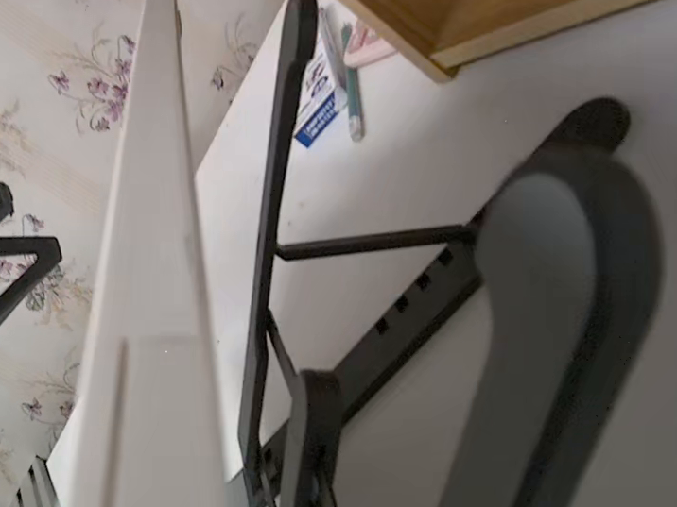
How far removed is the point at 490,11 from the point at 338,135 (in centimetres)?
13.6

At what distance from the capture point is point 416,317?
0.995ft

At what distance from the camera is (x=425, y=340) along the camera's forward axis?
301 millimetres

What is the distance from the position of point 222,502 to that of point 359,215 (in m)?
0.337

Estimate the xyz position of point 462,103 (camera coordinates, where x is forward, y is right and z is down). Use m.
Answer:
(0.377, 0.058, -0.072)

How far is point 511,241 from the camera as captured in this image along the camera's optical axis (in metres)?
0.101

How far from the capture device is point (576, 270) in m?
0.089

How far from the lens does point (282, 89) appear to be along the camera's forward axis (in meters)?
0.248

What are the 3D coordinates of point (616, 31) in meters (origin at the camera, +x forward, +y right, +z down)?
(0.318, 0.106, -0.084)

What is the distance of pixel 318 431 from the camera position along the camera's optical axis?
19.6cm

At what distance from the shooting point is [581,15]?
0.328m

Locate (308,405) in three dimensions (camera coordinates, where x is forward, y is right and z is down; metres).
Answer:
(0.194, -0.010, 0.042)

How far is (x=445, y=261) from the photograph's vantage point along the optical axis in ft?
1.037

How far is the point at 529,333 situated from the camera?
9.7cm

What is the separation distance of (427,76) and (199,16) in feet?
1.596
